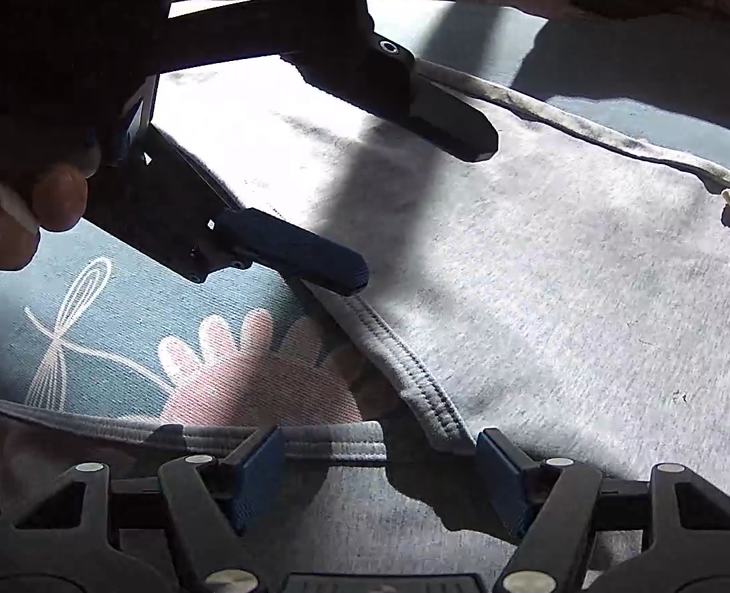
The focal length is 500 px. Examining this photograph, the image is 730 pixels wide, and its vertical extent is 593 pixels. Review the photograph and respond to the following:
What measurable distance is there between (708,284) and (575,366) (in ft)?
0.326

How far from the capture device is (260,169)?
1.068 ft

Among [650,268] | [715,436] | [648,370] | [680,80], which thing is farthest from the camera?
[680,80]

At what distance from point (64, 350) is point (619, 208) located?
0.329 meters

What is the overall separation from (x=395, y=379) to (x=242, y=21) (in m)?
0.155

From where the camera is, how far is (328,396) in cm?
21.8

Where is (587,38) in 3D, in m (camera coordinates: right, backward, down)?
(0.228, -0.443, -0.275)

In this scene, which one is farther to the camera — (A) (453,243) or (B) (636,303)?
(A) (453,243)

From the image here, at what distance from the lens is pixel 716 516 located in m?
0.064

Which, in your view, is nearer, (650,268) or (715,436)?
(715,436)

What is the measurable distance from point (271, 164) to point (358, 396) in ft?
0.605

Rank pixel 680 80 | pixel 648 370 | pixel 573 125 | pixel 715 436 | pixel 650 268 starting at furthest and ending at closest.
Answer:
pixel 680 80 > pixel 573 125 > pixel 650 268 > pixel 648 370 > pixel 715 436

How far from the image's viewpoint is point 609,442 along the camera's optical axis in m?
0.176

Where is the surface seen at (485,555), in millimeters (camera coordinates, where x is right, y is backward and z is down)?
(42, -159, 92)

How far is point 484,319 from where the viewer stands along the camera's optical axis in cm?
22.6

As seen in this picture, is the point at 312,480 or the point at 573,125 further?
the point at 573,125

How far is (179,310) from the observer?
10.18 inches

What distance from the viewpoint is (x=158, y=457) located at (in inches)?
7.84

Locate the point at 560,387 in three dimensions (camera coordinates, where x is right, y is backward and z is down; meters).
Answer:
(0.081, -0.196, 0.037)

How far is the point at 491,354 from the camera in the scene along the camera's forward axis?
0.698ft

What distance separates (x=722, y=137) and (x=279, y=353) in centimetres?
36.5

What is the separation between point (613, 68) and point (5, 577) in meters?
0.510

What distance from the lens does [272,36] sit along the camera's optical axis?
0.096 m
